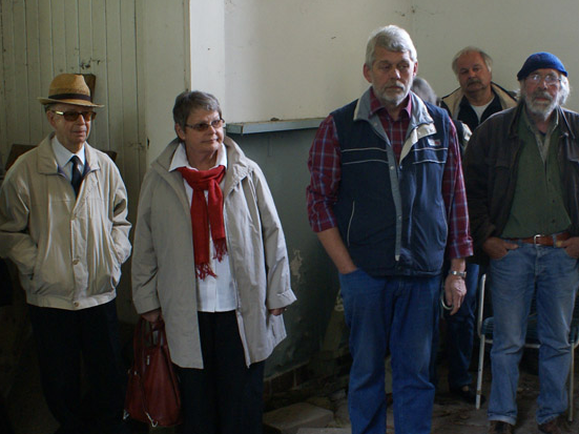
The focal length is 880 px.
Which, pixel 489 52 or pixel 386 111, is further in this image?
pixel 489 52

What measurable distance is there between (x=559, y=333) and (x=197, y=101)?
2.08 meters

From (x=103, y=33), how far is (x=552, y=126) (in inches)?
94.5

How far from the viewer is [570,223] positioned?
4.17 metres

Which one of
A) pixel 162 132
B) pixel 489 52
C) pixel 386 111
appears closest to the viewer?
pixel 386 111

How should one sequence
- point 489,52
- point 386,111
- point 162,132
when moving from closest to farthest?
1. point 386,111
2. point 162,132
3. point 489,52

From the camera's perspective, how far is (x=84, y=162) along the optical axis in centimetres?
424

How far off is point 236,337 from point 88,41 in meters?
1.92

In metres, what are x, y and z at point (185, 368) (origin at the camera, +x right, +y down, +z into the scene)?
(-0.46, 0.67, 3.95)

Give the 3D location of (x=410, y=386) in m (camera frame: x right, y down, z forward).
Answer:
(0.54, 0.75, 3.86)

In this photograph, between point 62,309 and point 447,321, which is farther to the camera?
point 447,321

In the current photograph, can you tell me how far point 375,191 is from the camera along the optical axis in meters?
3.72

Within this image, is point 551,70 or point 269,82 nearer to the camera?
point 551,70

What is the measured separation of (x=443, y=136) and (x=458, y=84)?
2285mm

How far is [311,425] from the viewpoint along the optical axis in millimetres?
4681

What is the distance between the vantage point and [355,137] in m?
3.76

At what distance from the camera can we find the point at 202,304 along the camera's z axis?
3.93 m

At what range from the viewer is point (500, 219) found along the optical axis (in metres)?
4.26

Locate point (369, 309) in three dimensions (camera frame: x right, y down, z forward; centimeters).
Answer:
(34, 40, 378)

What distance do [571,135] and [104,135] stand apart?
2.47 m

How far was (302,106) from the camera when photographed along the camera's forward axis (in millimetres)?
5293

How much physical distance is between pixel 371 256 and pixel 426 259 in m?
0.24

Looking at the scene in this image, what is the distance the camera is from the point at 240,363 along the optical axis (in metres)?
4.02
